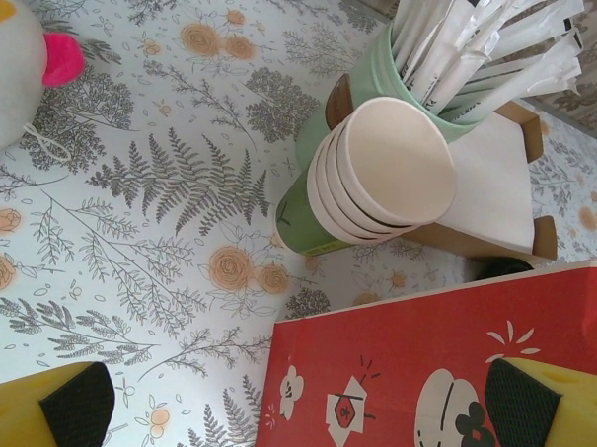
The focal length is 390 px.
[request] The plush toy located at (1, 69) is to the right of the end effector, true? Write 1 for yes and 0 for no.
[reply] 0
